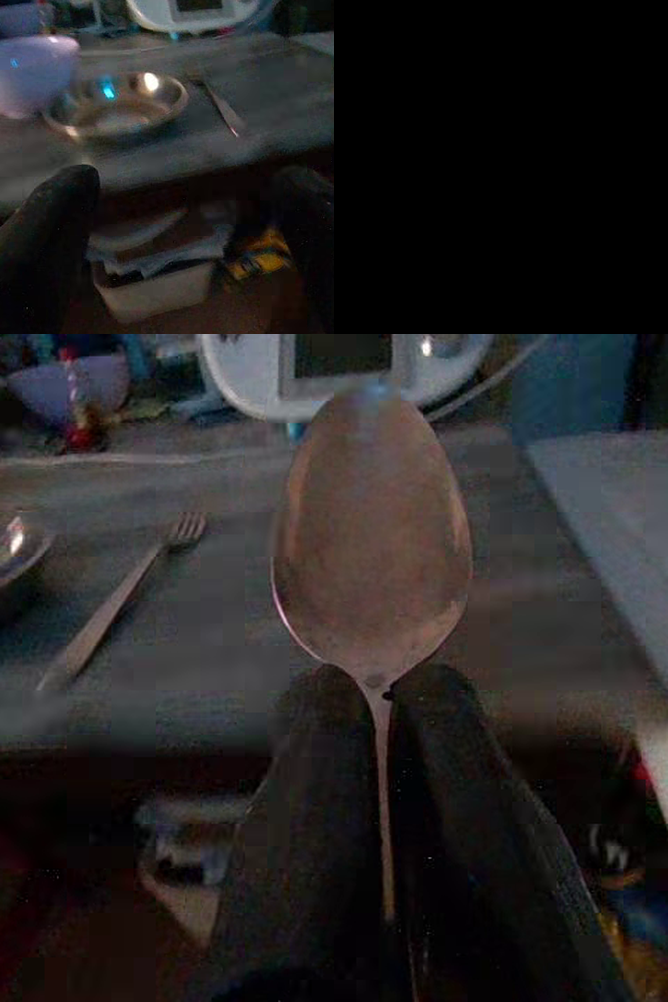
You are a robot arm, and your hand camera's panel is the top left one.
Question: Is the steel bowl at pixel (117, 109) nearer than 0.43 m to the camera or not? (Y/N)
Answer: Y

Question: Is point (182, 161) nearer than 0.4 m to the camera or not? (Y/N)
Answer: Y

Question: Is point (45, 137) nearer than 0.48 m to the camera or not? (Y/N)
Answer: Y

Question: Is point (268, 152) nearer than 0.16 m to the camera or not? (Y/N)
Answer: N

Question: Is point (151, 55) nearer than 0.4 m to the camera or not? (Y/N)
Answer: N

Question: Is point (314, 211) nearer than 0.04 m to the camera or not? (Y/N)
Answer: N

